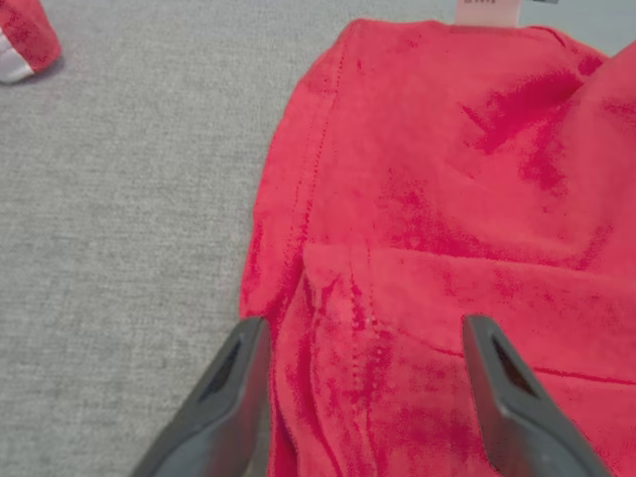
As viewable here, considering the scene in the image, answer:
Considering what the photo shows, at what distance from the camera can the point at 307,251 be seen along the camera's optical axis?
5.38 inches

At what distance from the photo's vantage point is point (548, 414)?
7.0cm

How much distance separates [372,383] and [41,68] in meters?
0.17

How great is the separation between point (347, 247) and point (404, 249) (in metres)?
0.02

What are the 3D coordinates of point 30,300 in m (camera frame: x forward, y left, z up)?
(0.130, 0.071, -0.016)

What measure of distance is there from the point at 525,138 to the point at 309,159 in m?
0.08

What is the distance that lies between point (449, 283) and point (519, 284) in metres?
0.02

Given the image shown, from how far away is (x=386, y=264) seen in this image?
0.13 m

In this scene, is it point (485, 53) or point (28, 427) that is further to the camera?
point (485, 53)

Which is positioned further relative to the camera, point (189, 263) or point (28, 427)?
point (189, 263)

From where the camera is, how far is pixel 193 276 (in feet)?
0.45

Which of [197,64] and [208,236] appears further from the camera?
[197,64]

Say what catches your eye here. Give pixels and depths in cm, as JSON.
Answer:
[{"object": "bunched red hem", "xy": [339, 455], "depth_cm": 9.9}]

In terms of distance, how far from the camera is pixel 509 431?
2.84 inches

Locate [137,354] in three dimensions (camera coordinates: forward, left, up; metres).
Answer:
(0.121, 0.043, -0.028)

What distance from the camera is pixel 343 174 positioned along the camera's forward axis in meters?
0.16

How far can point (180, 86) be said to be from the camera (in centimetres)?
20.4

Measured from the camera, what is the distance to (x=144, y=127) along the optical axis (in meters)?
0.18
